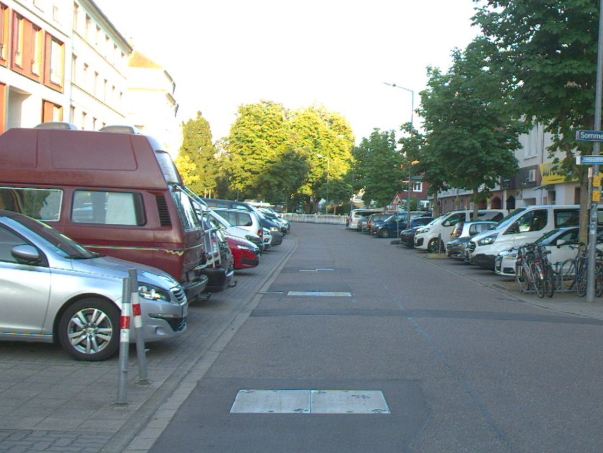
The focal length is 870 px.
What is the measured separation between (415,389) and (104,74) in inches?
2314

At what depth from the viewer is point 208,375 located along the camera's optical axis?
8.81 metres

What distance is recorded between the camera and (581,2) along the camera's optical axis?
18053 mm

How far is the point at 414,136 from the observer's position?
49700mm

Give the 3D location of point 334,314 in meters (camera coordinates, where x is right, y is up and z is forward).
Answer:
(0.52, -1.34, 13.97)

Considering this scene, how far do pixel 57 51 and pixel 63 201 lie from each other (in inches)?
1639

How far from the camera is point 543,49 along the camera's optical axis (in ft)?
64.1

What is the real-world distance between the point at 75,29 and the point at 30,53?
8.91 m

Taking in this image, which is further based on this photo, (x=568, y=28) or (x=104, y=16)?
(x=104, y=16)

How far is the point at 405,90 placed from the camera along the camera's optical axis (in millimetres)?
48197

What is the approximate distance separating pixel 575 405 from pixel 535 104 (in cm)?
1358

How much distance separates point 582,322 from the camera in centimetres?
1379

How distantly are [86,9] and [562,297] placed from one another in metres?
45.4

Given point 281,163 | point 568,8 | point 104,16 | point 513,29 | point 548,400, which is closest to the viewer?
point 548,400

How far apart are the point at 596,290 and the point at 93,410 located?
40.4 ft

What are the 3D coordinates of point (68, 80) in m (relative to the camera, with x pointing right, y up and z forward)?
(-13.74, 8.24, 52.44)

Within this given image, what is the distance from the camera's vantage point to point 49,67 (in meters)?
48.9

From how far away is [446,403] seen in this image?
24.2 feet

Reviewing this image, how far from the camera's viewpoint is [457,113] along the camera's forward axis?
3395 centimetres

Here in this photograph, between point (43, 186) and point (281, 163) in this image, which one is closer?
point (43, 186)

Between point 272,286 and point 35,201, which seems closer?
point 35,201

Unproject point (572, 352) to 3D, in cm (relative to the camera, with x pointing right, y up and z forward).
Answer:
(326, -145, 1033)

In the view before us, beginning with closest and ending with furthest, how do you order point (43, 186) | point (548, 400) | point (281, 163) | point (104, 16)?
point (548, 400) < point (43, 186) < point (104, 16) < point (281, 163)
